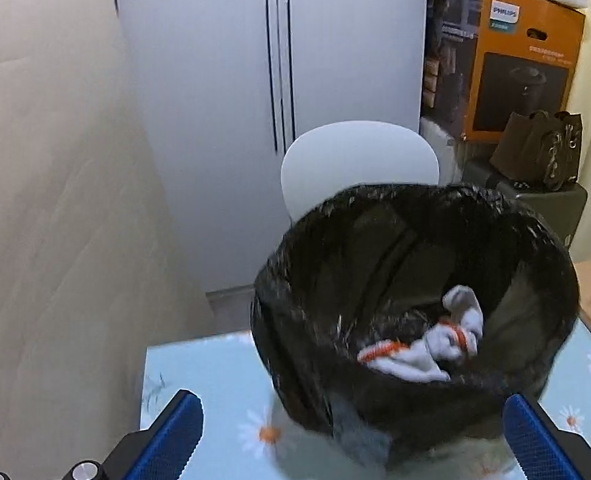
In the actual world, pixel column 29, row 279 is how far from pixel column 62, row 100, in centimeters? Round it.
24

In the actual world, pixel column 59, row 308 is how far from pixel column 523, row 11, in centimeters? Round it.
125

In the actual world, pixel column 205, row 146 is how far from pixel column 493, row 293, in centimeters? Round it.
108

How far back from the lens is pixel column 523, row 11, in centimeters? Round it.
80

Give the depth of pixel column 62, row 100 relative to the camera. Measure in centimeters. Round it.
38

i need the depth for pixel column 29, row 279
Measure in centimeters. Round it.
27

